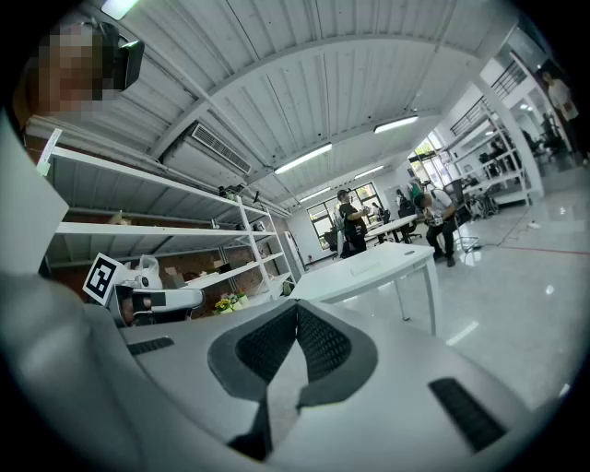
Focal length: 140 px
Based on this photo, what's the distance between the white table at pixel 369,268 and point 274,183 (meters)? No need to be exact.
Approx. 3.7m.
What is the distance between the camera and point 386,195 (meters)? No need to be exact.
Approx. 5.1m.
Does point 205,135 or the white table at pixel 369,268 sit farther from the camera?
Point 205,135.
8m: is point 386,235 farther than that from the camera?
Nope.
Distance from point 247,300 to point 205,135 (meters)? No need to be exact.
Approx. 2.1m.
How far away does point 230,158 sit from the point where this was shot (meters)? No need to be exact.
Approx. 1.9m.
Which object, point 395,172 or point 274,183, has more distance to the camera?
Point 395,172.
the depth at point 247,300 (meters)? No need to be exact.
Approx. 1.6m.
